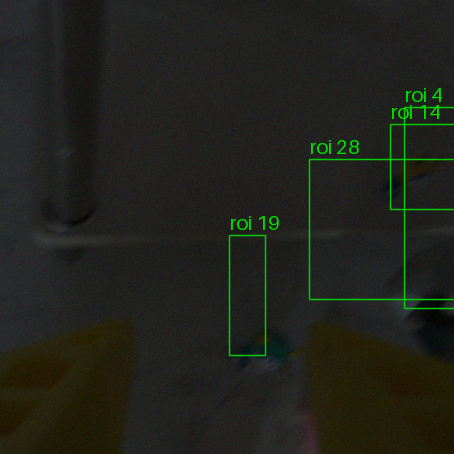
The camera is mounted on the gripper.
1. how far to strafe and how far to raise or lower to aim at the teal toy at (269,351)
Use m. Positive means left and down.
(-0.031, +0.122)
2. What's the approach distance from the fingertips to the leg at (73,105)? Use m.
0.067
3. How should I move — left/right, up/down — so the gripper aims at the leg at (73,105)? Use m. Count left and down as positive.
(+0.054, -0.045)
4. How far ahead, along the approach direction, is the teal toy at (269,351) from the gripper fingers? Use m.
0.106
